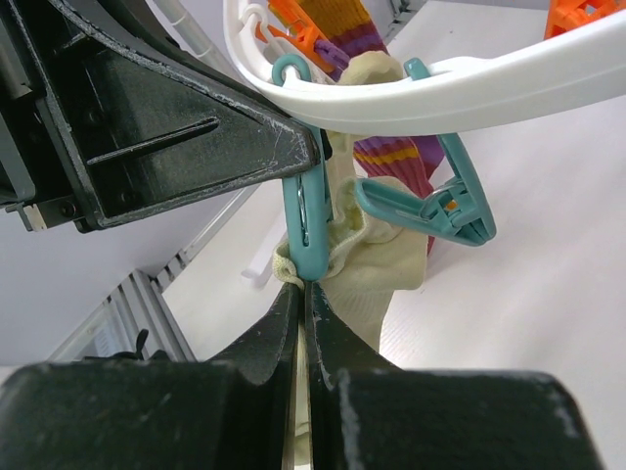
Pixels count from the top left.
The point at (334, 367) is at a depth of 7 centimeters.
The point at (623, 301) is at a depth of 33 centimeters.
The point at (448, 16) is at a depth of 63 centimeters.
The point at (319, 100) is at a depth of 11 centimeters.
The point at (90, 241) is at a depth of 66 centimeters.
